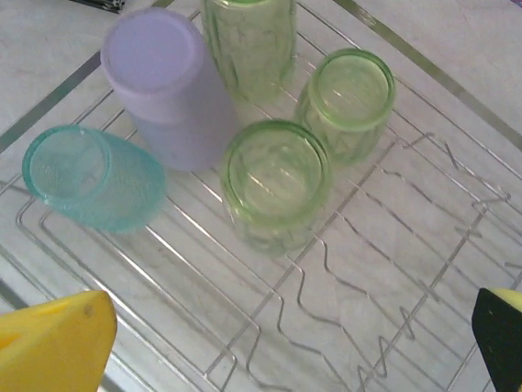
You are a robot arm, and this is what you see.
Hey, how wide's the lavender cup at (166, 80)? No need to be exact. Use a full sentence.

A gripper closing on the lavender cup at (166, 80) needs an opening of about 6 centimeters.

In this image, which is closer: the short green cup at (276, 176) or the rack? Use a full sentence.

In this photo, of the short green cup at (276, 176) and the rack, the one closer to the camera is the short green cup.

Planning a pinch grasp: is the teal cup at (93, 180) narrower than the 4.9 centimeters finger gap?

No.

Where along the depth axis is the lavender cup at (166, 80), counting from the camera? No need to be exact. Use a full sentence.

The picture puts the lavender cup at (166, 80) at a depth of 21 centimeters.

